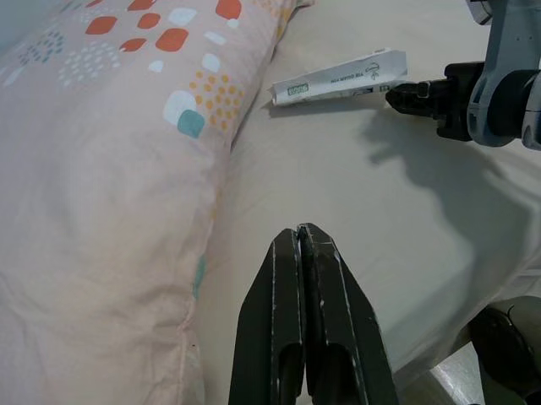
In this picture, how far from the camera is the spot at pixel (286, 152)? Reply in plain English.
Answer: The camera is 363mm from the spot at pixel (286, 152).
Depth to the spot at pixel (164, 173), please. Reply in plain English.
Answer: The spot at pixel (164, 173) sits about 251mm away.
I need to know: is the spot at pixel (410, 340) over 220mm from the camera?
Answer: Yes
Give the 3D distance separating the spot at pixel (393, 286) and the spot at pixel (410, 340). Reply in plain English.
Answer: About 48mm.
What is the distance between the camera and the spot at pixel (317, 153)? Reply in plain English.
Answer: Close to 354mm.
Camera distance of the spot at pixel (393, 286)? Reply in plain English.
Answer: Maybe 279mm.
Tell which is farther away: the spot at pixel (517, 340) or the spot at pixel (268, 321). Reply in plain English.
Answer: The farther one is the spot at pixel (517, 340).
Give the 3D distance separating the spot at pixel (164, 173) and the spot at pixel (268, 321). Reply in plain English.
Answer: Around 202mm, point to point.
